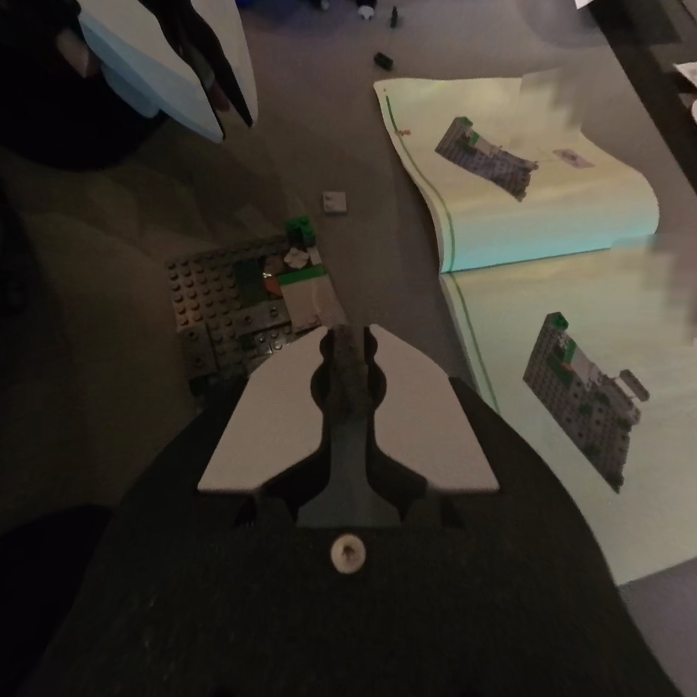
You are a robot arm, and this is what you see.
* **estimated 3D distance, pixel (x=269, y=251) to pixel (x=186, y=86):** 86 millimeters
* **depth excess of pixel (x=545, y=169) over pixel (x=186, y=86):** 96 millimeters
* **pixel (x=646, y=216) distance to camera:** 217 millimeters
* **additional distance pixel (x=269, y=251) beyond pixel (x=276, y=383):** 103 millimeters
* **pixel (x=278, y=31) z distance from camera:** 264 millimeters
* **measured depth of pixel (x=631, y=591):** 159 millimeters
* **3D dist pixel (x=646, y=216) to pixel (x=276, y=383):** 295 millimeters
